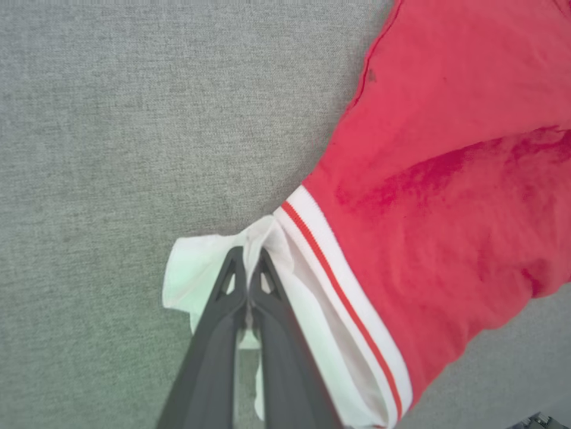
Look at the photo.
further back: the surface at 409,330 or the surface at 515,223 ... The surface at 515,223
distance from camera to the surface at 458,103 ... 0.158 meters
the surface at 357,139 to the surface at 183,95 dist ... 0.085 meters
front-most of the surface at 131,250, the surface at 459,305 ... The surface at 131,250
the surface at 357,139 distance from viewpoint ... 0.140 meters
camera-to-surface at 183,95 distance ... 0.129 meters
